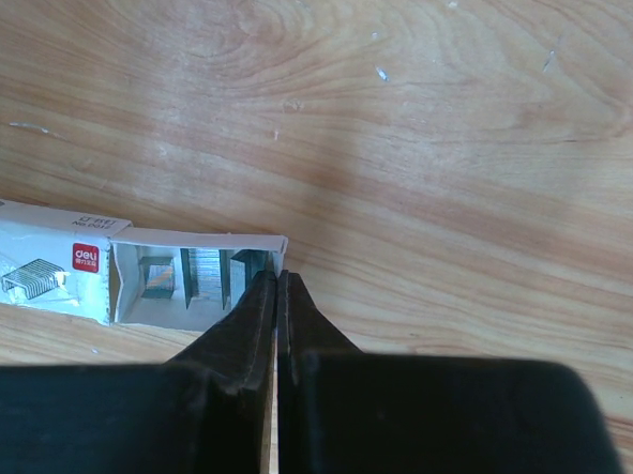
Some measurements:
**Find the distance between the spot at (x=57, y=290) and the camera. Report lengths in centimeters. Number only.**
14

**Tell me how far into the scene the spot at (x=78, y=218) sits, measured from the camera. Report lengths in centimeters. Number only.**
14

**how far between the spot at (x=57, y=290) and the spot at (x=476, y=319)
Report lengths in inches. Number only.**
5

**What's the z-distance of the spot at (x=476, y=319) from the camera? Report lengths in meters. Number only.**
0.16

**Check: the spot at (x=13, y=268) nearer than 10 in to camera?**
yes

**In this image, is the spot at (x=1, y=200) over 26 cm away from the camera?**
no

